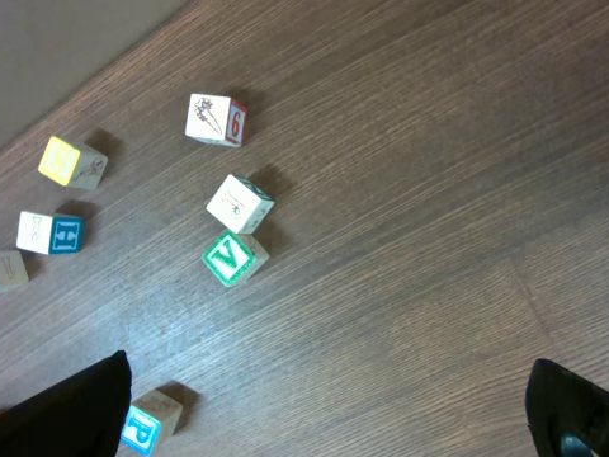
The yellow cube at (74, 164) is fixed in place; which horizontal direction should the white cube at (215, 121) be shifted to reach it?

Left

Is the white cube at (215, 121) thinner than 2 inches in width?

Yes

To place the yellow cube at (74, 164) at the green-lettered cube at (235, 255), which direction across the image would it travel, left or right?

Right

